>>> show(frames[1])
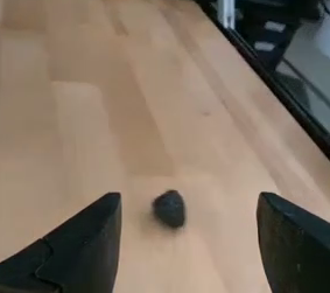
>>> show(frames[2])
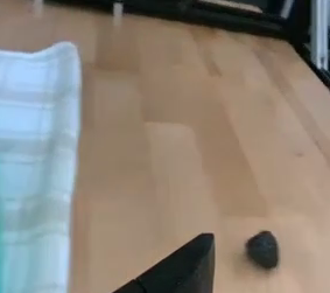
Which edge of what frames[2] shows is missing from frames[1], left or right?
left
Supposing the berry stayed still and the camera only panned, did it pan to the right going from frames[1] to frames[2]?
no
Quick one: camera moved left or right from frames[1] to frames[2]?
left
